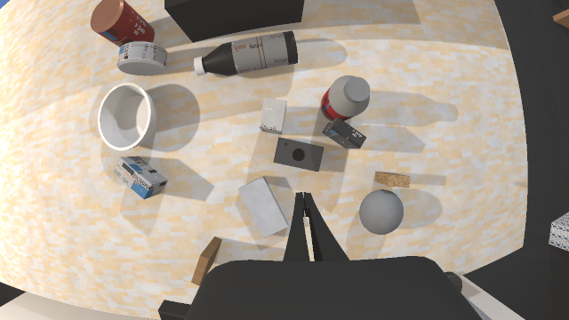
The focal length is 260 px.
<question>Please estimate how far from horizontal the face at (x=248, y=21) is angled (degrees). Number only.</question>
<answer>90</answer>
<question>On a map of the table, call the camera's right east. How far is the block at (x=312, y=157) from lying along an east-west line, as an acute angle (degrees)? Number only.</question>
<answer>12</answer>
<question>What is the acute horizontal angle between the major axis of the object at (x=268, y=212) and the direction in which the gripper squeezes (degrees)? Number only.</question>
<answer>63</answer>
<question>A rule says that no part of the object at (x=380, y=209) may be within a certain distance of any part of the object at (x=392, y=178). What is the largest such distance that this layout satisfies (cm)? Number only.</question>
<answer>0.9</answer>
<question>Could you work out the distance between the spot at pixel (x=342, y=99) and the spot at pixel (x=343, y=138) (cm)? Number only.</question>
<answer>5.5</answer>
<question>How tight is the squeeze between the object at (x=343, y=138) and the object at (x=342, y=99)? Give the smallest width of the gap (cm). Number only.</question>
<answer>0.6</answer>
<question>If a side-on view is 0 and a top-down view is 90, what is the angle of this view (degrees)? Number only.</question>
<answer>88</answer>
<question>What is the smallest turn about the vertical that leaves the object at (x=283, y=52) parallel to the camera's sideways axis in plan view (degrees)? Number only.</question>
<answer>10</answer>
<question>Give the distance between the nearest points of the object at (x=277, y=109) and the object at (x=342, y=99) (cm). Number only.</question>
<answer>5.6</answer>
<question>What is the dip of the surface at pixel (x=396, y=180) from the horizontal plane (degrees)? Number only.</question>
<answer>1</answer>
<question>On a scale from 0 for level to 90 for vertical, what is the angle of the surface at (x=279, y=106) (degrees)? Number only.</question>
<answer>0</answer>
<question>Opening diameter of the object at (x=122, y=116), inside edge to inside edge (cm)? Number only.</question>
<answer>10.3</answer>
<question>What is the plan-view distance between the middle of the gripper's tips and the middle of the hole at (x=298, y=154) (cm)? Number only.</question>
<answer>2.7</answer>
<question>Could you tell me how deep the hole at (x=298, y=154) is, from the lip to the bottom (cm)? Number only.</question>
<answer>1.9</answer>
